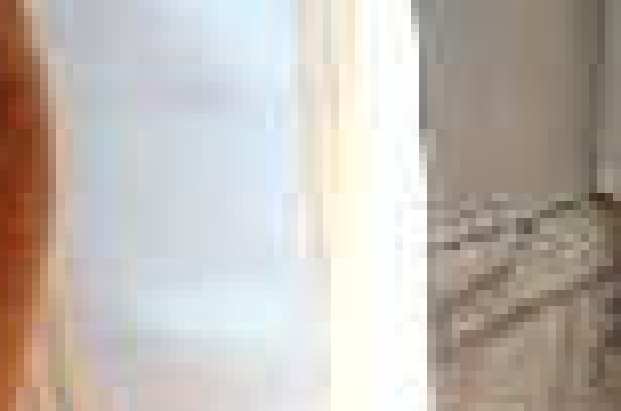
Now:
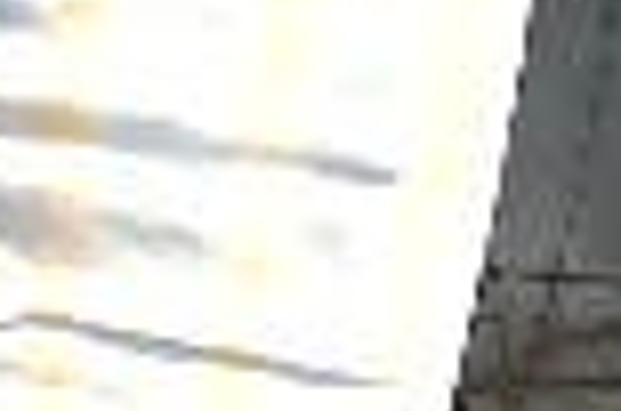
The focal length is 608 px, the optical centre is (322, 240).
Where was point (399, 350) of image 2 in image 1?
out of view
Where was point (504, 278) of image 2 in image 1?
hidden
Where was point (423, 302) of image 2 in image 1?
out of view
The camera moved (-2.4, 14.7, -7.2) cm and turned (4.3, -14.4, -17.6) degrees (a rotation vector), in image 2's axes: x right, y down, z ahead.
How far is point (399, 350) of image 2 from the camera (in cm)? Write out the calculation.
In image 1: out of view, so can't triangulate
Depth ≈ 23.4 cm
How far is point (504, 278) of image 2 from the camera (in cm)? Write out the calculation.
In image 1: hidden, so can't triangulate
Depth ≈ 114.4 cm
